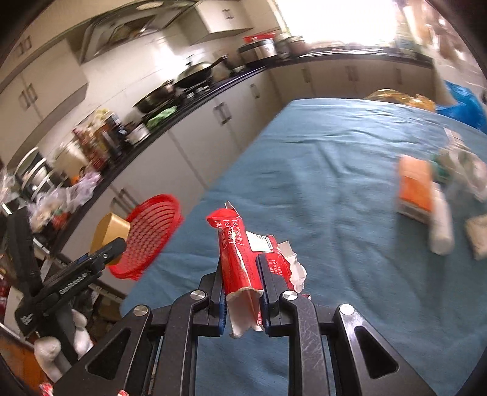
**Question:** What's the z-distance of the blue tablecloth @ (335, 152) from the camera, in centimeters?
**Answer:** 27.8 centimeters.

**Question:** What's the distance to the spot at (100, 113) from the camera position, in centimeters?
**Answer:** 67.7 centimeters.

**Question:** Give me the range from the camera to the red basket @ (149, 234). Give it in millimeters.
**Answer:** 439 millimeters.

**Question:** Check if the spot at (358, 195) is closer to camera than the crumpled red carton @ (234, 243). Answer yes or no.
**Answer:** No.

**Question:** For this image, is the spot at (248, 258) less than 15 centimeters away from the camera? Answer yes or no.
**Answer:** Yes.

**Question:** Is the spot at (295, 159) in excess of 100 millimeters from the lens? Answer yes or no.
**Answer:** Yes.

